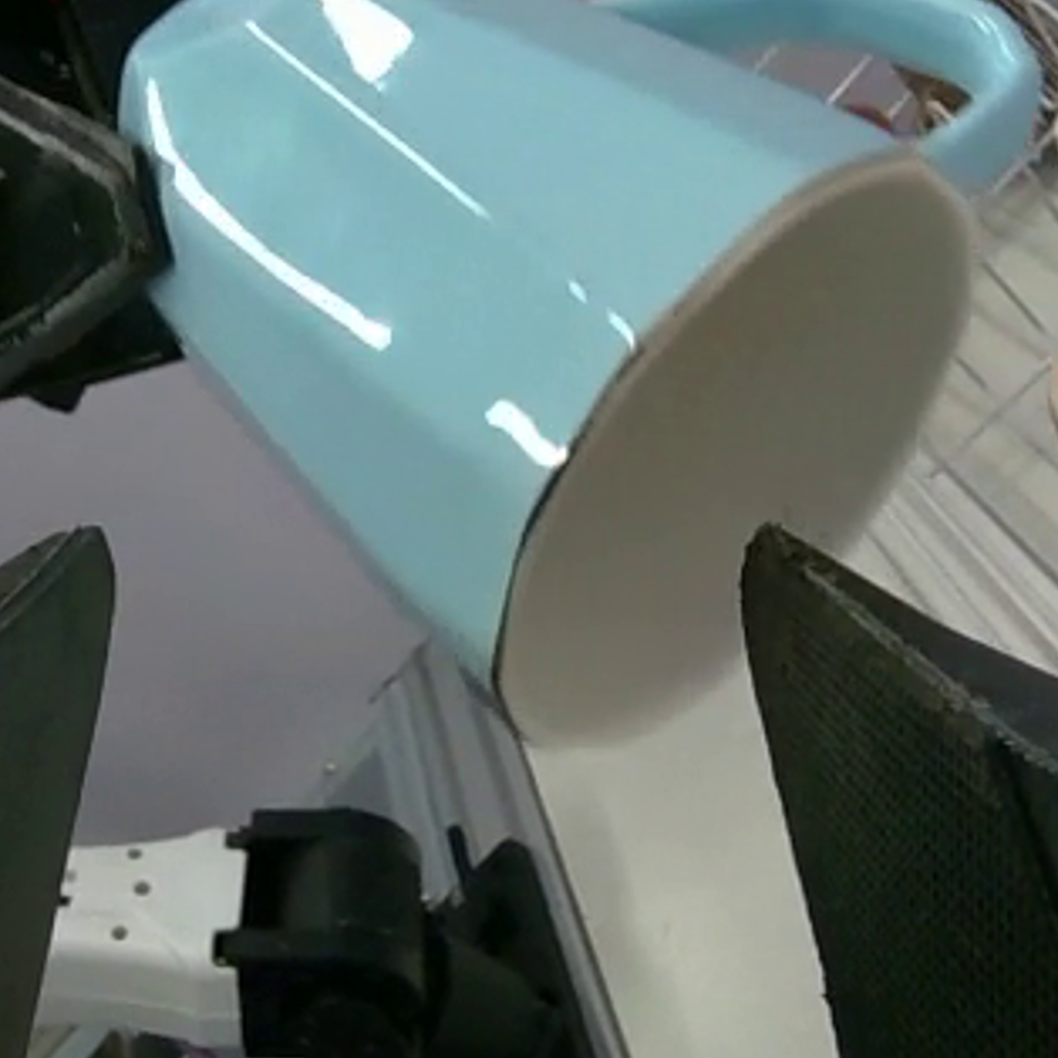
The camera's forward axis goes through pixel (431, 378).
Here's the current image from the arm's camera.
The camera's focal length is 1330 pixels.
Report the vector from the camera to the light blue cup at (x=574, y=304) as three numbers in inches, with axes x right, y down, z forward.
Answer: (0.6, -0.3, 5.2)
